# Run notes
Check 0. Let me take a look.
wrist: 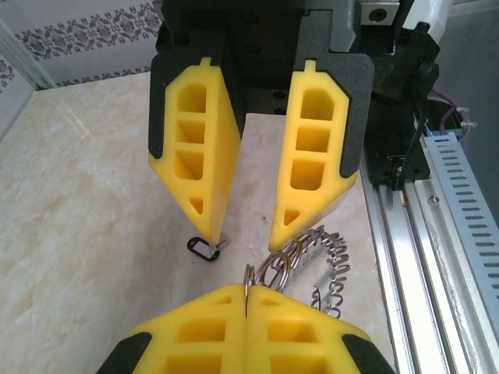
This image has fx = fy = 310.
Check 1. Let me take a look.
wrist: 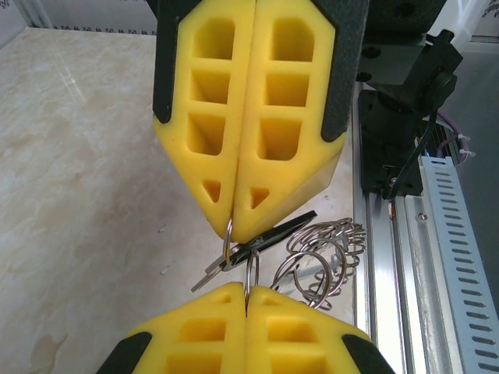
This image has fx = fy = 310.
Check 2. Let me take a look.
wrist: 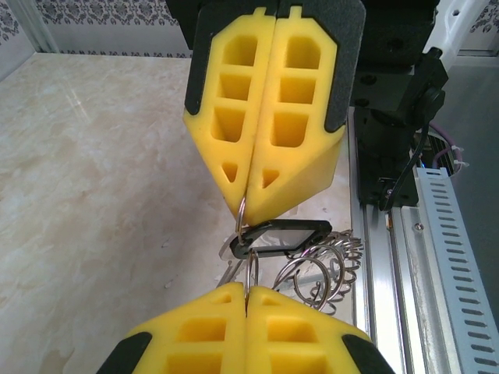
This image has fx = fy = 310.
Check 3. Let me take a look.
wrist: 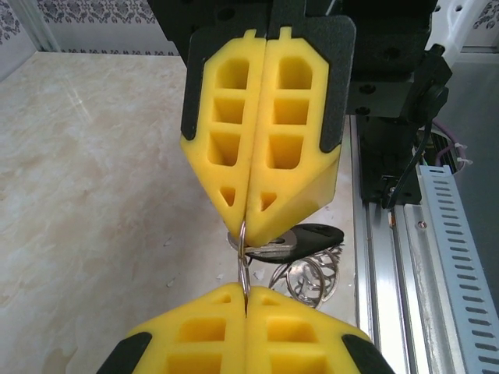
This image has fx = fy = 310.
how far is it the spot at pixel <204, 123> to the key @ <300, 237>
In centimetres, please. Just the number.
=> 5.7
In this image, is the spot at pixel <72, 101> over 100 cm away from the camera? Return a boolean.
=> False
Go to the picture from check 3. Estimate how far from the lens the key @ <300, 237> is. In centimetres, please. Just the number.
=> 11.9
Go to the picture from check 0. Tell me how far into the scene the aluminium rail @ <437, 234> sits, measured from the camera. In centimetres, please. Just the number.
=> 34.0
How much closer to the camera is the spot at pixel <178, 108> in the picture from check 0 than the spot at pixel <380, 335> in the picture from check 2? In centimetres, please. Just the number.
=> 17.7
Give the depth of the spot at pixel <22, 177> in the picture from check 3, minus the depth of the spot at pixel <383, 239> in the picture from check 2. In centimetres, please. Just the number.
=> 9.8
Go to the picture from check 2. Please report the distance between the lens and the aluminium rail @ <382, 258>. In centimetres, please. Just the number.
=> 33.9
